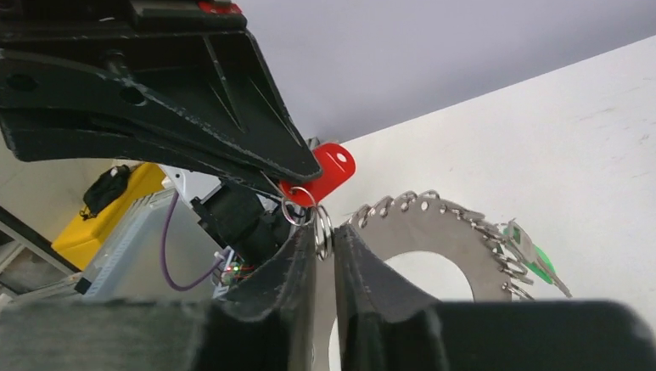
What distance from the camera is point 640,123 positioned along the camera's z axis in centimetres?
43.5

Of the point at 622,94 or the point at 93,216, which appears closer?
the point at 622,94

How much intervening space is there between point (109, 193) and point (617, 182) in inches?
98.71

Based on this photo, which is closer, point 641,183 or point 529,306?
point 529,306

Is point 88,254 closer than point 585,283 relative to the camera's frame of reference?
No

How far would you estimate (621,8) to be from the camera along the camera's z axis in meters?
0.567

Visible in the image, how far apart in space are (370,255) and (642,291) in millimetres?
334

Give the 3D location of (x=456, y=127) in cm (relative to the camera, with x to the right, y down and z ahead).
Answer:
(21.0, -9.4, 59.5)

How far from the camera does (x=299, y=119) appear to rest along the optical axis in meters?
0.783

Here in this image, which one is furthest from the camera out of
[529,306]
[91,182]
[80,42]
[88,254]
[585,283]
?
[91,182]

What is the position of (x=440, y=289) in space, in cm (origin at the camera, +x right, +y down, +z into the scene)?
(12.1, 11.2, 39.5)

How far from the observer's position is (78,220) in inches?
94.08

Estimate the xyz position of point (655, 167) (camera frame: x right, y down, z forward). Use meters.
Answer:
(0.349, -0.019, 0.385)

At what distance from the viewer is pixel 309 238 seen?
12.2 centimetres

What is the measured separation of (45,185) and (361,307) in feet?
9.481

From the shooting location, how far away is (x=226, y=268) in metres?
0.588

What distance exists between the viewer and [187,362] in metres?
0.030

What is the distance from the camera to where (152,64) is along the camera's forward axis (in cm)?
15.4

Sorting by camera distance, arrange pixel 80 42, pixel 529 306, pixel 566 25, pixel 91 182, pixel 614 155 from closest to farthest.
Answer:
pixel 529 306 < pixel 80 42 < pixel 614 155 < pixel 566 25 < pixel 91 182

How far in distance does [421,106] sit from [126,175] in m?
2.192

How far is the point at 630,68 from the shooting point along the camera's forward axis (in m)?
0.512

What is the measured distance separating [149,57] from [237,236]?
0.379 m

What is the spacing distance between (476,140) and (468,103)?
0.114 meters
